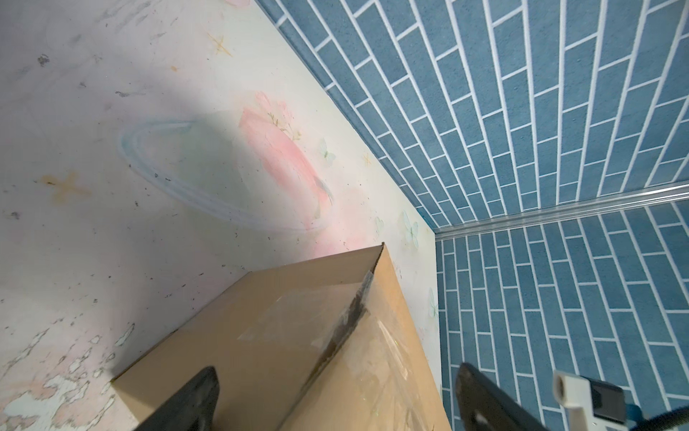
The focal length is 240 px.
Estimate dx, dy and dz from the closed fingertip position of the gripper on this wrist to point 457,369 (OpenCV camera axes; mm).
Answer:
(373, 330, 643)

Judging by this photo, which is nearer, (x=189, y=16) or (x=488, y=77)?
(x=189, y=16)

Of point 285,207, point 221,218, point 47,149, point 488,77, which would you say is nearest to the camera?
point 47,149

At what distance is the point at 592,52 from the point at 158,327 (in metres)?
0.663

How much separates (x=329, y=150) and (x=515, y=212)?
686 mm

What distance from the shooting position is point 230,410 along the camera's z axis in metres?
0.093

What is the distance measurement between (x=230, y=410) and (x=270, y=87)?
36.3cm

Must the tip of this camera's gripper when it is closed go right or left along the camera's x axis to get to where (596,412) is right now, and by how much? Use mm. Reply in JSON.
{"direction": "right", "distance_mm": 240}

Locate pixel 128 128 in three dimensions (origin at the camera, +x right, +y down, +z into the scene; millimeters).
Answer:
(-175, -85, 205)

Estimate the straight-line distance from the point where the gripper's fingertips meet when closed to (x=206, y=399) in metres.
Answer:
0.045

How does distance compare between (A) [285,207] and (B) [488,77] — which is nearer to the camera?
(A) [285,207]

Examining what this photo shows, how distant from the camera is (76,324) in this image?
0.164 meters

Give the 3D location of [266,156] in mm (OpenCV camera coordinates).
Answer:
(-90, -96, 318)

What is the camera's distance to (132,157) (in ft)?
0.669

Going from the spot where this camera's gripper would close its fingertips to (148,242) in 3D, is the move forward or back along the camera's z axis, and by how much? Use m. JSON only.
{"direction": "forward", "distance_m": 0.109}

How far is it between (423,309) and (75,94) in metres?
0.716

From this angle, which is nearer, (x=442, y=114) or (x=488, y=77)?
(x=488, y=77)

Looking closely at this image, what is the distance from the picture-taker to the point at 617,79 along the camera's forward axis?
0.404 m

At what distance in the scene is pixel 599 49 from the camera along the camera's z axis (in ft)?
1.222

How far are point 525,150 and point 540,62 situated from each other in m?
0.201

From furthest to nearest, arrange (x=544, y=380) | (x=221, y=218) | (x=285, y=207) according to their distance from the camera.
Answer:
(x=544, y=380), (x=285, y=207), (x=221, y=218)

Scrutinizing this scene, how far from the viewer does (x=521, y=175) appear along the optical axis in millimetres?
620

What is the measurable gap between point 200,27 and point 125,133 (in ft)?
0.515

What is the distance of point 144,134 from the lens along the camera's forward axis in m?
0.214

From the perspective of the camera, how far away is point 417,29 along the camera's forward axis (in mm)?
381

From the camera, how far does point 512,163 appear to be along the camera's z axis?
591 mm

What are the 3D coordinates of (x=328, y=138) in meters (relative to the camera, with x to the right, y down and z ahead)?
(-0.013, -0.164, 0.436)
